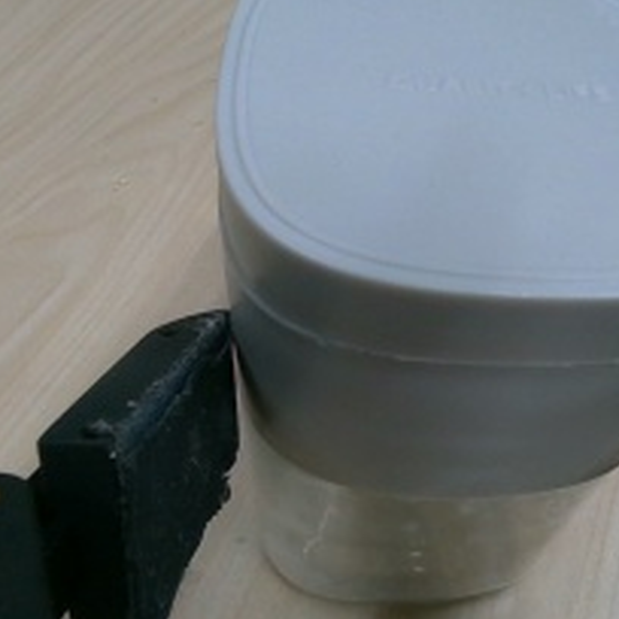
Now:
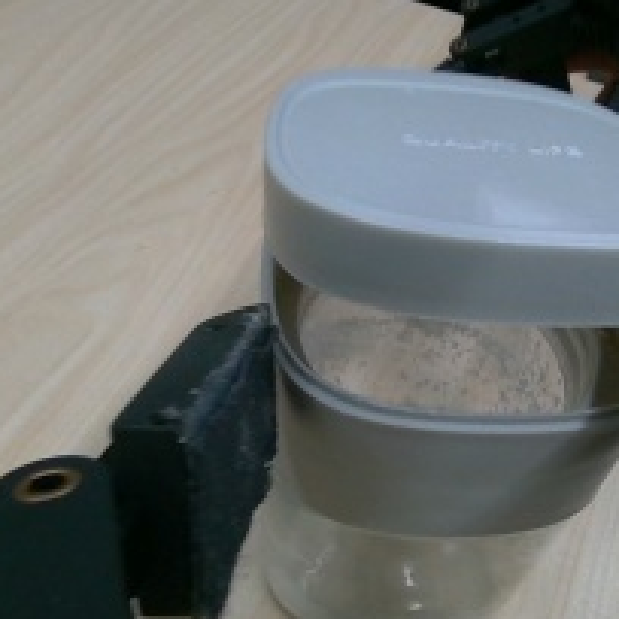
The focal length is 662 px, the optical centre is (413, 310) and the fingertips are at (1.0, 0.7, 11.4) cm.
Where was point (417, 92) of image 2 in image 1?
out of view
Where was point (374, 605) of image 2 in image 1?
[385, 572]
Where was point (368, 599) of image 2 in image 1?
[378, 566]
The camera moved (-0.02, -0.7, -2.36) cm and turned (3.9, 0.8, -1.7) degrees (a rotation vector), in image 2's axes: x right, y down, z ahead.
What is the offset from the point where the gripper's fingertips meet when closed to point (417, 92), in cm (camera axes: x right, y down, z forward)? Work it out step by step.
Match in image 1: out of view, so can't triangulate
Depth by eye ≈ 12.4 cm
Right of the camera = (x - centre x) × depth / focal length = (417 - 413) × 12.4 / 662 = 0.1 cm
Down from the camera = (y - centre y) × depth / focal length = (92 - 310) × 12.4 / 662 = -4.1 cm
Offset = (right, down, depth) - fingertips = (0.1, -4.1, 12.4) - (1.0, 0.7, 11.4) = (-0.9, -4.8, 1.0) cm
If I closed now, would that point be between the fingertips? no
